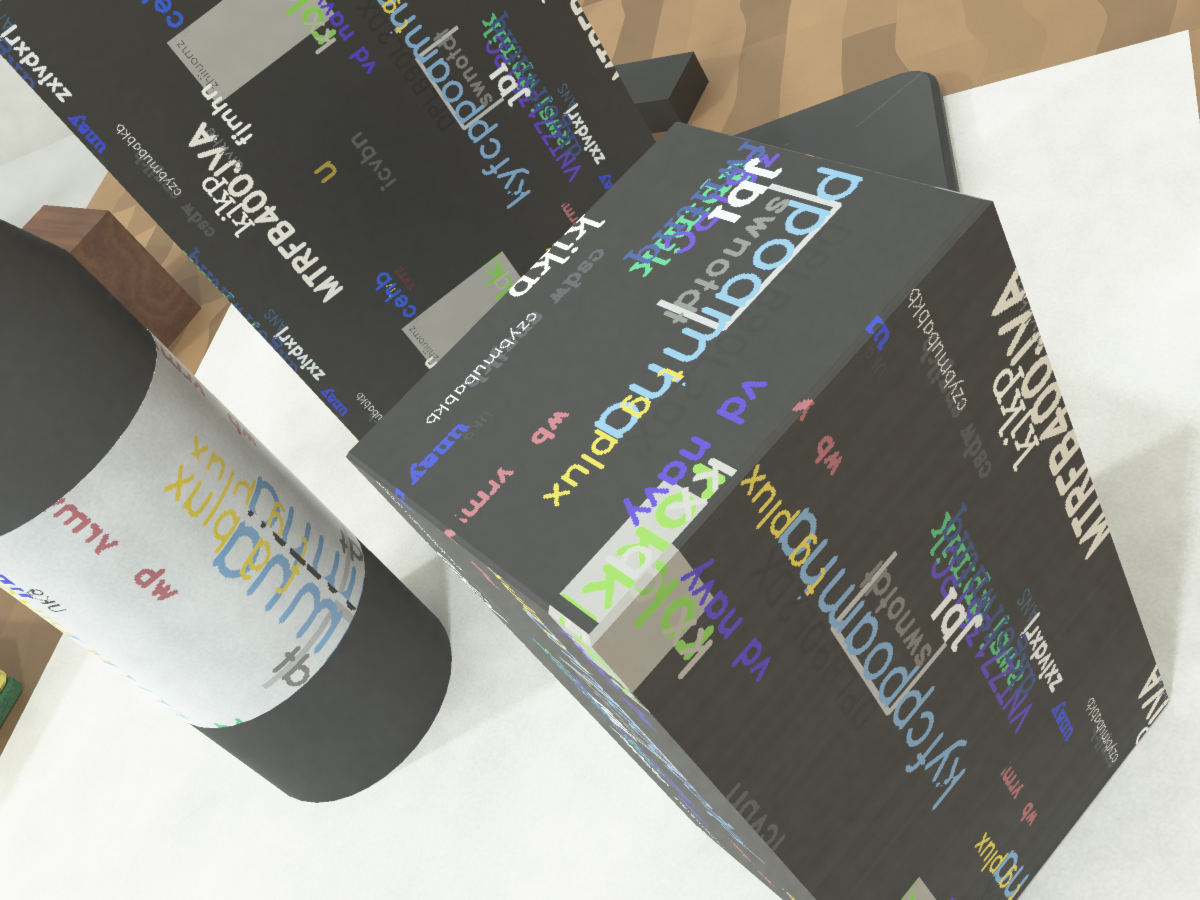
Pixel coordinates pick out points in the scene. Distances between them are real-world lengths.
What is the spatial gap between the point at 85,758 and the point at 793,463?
30.1 cm

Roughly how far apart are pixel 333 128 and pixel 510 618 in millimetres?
113

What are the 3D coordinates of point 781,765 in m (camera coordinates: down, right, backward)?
(0.043, 0.025, -0.179)

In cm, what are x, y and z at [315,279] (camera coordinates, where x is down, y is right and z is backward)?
(-3.6, -6.0, -27.6)

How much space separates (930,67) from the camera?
0.41 metres

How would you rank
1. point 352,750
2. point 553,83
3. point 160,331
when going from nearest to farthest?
point 553,83 → point 352,750 → point 160,331

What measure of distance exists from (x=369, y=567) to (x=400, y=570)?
0.175 feet

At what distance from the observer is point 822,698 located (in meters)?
0.18

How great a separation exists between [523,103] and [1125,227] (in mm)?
157

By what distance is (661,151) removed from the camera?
8.05 inches

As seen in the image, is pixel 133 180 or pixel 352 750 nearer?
pixel 133 180

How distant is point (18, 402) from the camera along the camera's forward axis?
0.24 meters

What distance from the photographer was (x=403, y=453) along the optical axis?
0.19m

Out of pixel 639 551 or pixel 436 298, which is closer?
pixel 639 551

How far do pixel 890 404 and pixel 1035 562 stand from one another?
51 mm

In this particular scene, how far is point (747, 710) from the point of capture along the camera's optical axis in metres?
0.17

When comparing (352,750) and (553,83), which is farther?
(352,750)

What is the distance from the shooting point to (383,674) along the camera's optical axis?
317 millimetres

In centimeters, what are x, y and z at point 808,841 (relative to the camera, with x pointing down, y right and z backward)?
(5.6, 3.0, -18.9)

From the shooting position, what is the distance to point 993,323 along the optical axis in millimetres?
173

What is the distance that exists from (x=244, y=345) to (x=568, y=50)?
0.26m

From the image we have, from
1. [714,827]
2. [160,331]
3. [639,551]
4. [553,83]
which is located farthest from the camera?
[160,331]

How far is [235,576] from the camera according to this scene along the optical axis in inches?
11.08
